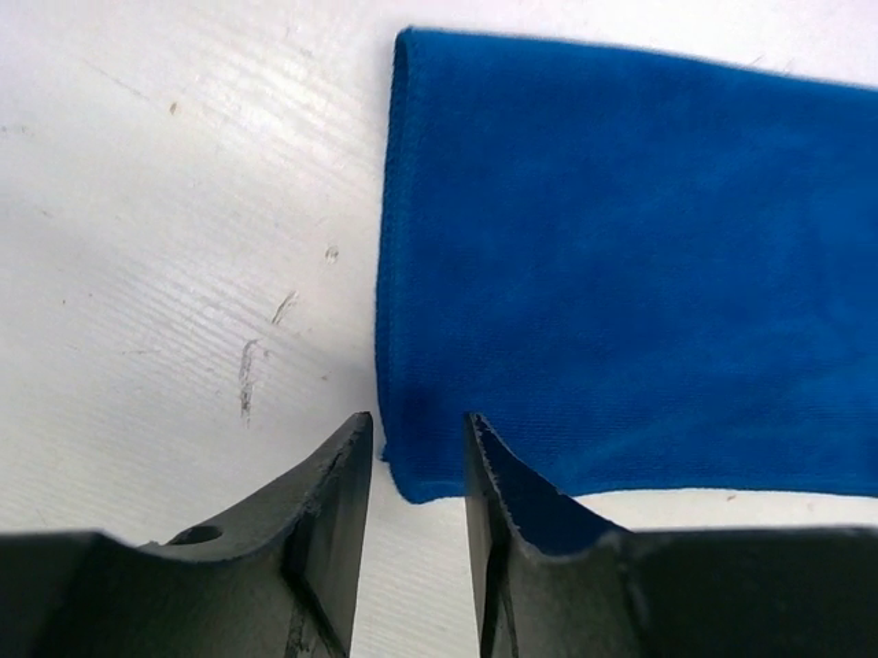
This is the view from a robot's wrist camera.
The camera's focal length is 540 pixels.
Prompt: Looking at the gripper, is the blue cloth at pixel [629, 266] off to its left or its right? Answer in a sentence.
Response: The blue cloth at pixel [629, 266] is positioned to the gripper's right.

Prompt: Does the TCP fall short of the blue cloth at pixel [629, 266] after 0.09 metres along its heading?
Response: No

